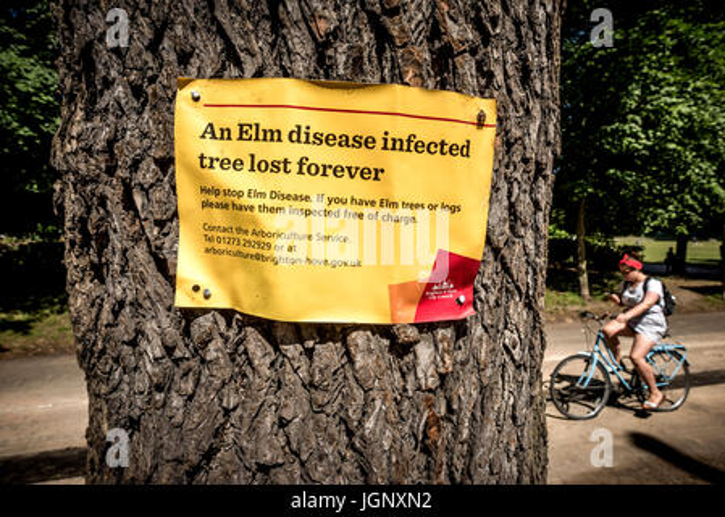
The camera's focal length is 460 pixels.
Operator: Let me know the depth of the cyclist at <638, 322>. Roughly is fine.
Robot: About 4.9 metres.
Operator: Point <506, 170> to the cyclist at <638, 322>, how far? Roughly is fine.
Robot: About 4.0 metres.
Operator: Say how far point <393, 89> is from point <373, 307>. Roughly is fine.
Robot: About 0.9 metres.
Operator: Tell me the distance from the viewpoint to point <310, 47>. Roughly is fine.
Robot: About 1.8 metres.
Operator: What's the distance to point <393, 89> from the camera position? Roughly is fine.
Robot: About 1.8 metres.
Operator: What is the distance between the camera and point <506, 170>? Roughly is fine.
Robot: About 1.9 metres.
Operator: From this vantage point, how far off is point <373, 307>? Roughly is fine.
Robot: About 1.8 metres.
